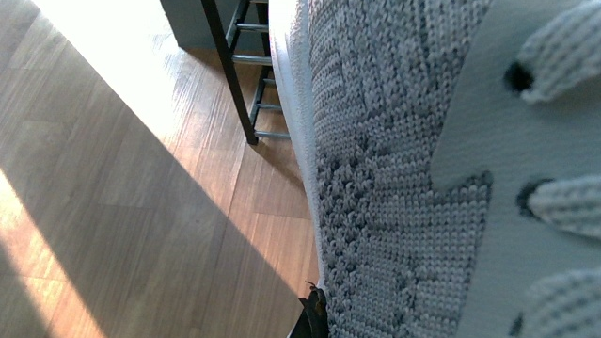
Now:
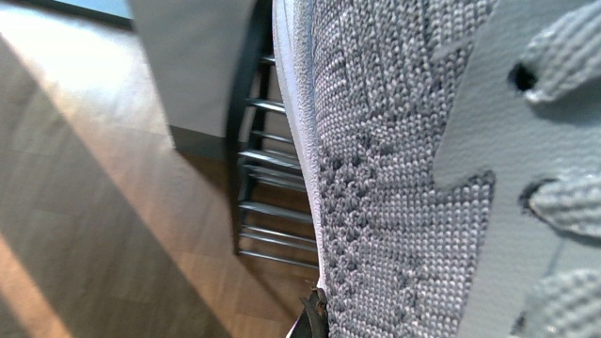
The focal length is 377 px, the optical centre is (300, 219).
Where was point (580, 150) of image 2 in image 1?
moved
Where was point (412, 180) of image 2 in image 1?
moved
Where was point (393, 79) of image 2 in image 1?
moved
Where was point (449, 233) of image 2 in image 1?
moved
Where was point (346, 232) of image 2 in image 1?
moved
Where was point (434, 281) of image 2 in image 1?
moved
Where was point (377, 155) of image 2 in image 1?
moved
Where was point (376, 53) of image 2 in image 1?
moved
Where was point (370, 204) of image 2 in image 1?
moved
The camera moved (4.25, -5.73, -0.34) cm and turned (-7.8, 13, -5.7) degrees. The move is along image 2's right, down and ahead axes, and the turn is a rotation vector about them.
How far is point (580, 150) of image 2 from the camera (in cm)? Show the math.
In image 1: it moved, so can't triangulate
Depth by eye ≈ 4.9 cm
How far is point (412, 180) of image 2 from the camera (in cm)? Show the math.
In image 1: it moved, so can't triangulate
Depth by eye ≈ 6.4 cm
